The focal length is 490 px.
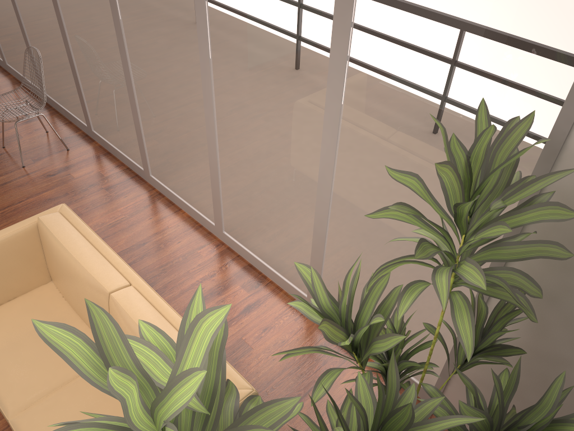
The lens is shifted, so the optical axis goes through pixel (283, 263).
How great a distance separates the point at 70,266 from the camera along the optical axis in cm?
266

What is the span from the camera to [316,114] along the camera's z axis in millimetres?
2498

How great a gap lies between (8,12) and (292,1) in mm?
4197

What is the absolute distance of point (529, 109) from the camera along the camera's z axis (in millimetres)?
1722

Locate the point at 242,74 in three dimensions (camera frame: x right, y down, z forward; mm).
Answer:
(-226, -1060, 2775)

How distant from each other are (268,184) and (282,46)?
884 millimetres

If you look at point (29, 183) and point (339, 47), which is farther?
point (29, 183)

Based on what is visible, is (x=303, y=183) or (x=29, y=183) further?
(x=29, y=183)

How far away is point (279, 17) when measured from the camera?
93.2 inches

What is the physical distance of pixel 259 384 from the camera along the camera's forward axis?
3070 mm

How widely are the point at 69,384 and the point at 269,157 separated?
1.68 m

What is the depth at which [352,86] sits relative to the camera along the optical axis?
2.24 m

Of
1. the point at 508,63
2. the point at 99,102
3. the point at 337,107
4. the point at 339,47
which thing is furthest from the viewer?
the point at 99,102

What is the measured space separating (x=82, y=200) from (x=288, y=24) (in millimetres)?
2714

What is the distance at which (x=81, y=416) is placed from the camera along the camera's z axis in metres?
2.43

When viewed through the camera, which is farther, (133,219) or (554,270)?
(133,219)

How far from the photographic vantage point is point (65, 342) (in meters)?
0.96

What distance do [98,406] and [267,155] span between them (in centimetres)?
167

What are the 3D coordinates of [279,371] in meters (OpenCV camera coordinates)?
(-0.03, 0.69, 3.14)

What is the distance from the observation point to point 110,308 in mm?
2493

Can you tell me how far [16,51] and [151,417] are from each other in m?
5.85

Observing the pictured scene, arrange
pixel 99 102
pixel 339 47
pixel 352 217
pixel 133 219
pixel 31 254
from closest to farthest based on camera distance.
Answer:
pixel 339 47 < pixel 352 217 < pixel 31 254 < pixel 133 219 < pixel 99 102

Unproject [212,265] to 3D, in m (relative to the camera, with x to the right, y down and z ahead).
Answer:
(-0.55, 0.02, 3.79)
